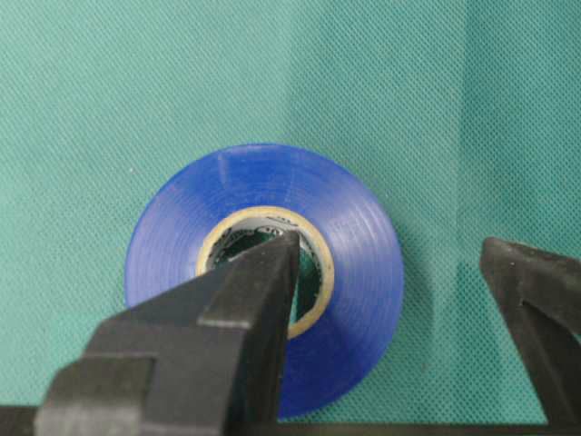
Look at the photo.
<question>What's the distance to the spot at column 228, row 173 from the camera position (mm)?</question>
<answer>about 153 mm</answer>
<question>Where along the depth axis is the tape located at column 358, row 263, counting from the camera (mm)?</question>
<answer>about 149 mm</answer>
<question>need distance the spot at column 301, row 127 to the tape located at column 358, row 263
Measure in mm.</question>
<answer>about 53 mm</answer>
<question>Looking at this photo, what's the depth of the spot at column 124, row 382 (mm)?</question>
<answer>about 73 mm</answer>
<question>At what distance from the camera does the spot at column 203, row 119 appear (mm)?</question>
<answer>about 181 mm</answer>
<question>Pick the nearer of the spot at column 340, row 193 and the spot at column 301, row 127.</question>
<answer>the spot at column 340, row 193</answer>
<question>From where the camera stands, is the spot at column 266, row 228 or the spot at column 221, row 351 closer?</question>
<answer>the spot at column 221, row 351</answer>
